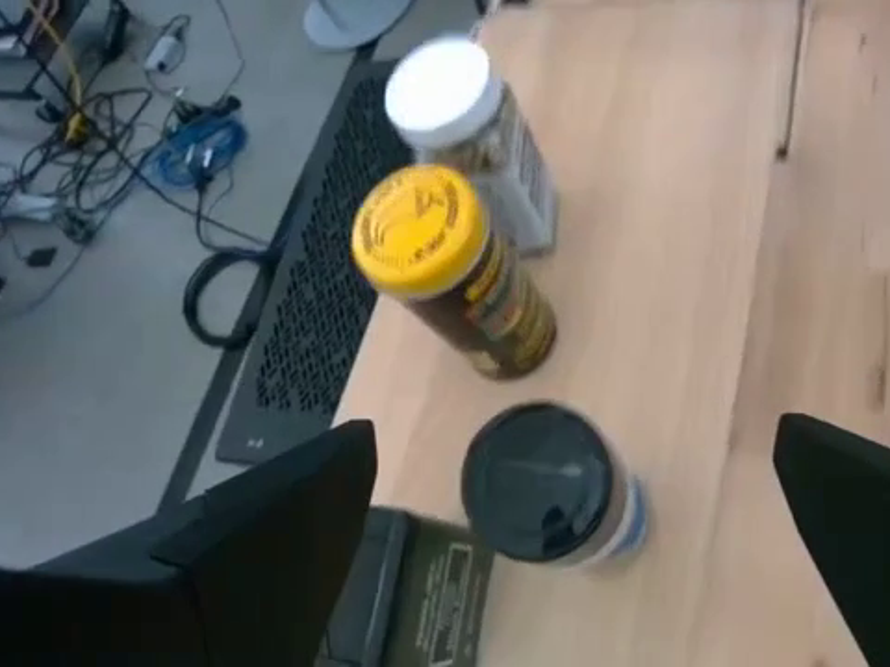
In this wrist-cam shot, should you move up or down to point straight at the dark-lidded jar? down
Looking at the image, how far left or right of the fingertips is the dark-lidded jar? 9 mm to the left
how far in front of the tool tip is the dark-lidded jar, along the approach 45 mm
